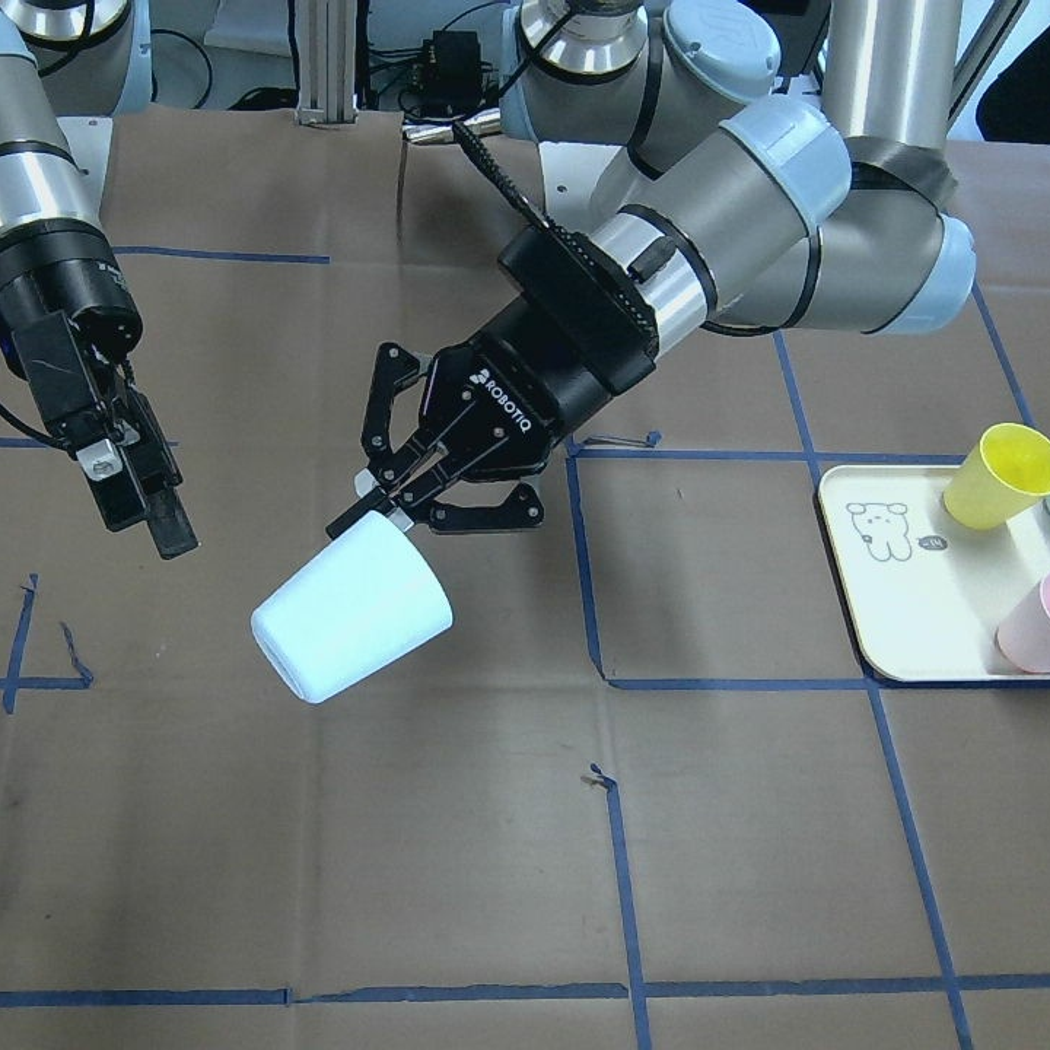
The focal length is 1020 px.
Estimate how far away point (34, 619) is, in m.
0.871
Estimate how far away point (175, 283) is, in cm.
105.9
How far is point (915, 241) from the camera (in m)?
0.619
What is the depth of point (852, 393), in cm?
103.8
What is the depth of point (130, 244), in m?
1.084
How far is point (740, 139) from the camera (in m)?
0.524
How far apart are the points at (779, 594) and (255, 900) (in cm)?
52.5
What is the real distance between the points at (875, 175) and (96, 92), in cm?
69.0
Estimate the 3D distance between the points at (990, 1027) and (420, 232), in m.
0.885
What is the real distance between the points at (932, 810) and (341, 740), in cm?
48.3
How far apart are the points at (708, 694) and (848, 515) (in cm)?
23.9
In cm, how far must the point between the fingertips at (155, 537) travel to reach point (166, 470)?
6.2
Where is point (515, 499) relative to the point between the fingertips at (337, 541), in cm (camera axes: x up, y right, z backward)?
2.2, 9.3, 1.1
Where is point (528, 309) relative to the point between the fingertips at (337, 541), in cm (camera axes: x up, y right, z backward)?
11.9, 9.9, 1.9
